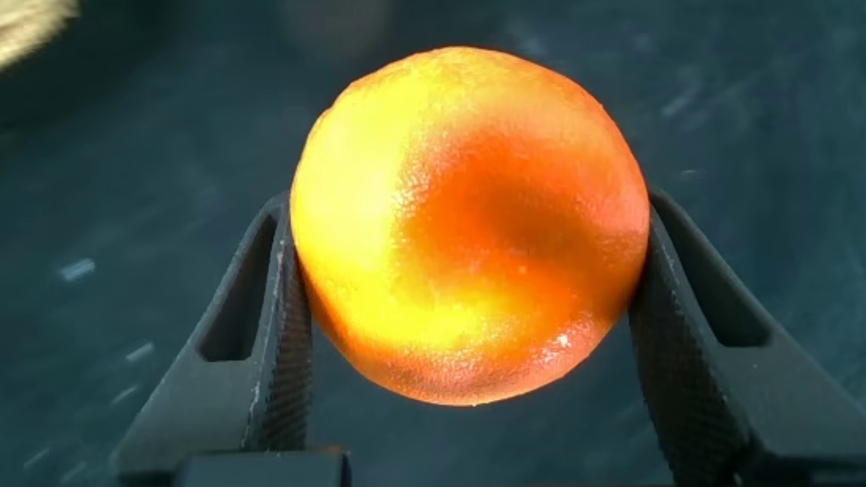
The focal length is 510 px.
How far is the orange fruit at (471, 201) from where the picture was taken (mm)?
Around 83 millimeters.
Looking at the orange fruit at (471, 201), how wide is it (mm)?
Around 66 millimeters.
